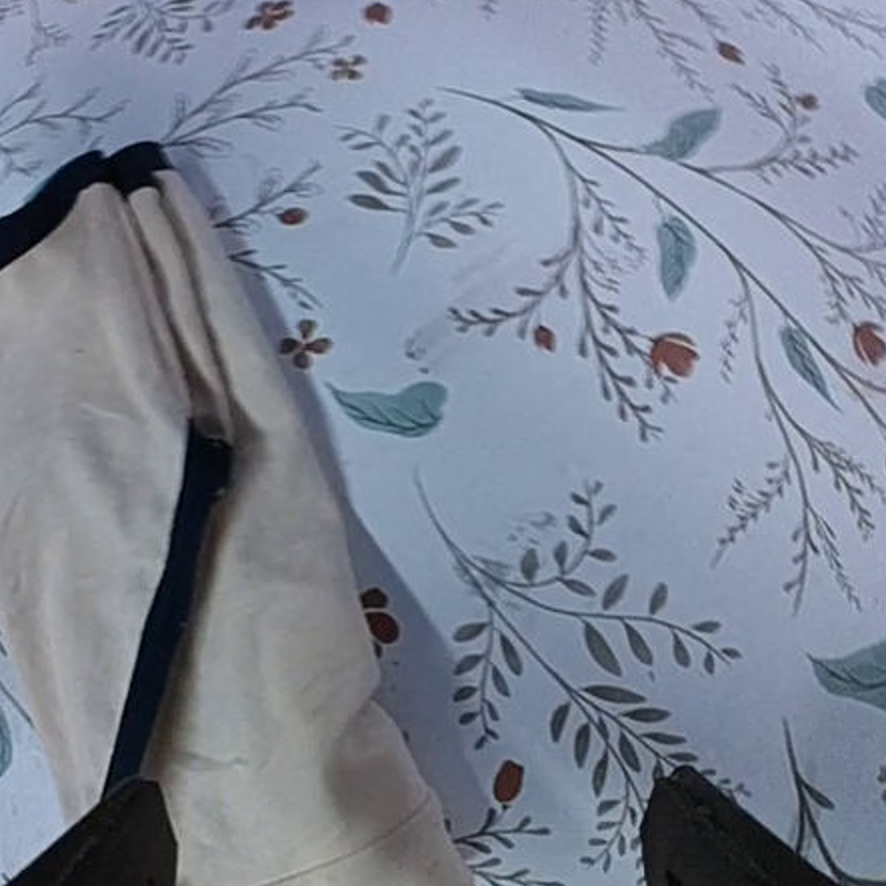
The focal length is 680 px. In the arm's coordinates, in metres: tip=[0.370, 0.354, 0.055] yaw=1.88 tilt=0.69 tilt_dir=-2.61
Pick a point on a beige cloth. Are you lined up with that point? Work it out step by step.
Beige cloth: at (119, 331)
Going straight down, the gripper lands at: (445, 753)
Gap right in the picture: about -0.077 m
Gap up in the picture: about 0.100 m
Picture right, in the arm's axes = (cos(yaw), sin(yaw)) = (cos(1.88), sin(1.88)) = (-0.304, 0.953)
Picture up, in the arm's axes = (-sin(yaw), cos(yaw)) = (-0.953, -0.304)
Move = gap right * picture right + gap up * picture up = -0.077 * (-0.304, 0.953) + 0.100 * (-0.953, -0.304) = (-0.072, -0.104) m
Target = tip + move = (0.370, 0.354) + (-0.072, -0.104) = (0.298, 0.250) m
Length of the move = sqrt((-0.072)^2 + (-0.104)^2) = 0.126 m
Lined up (within 0.02 m)? 0.126 >= 0.02, so no
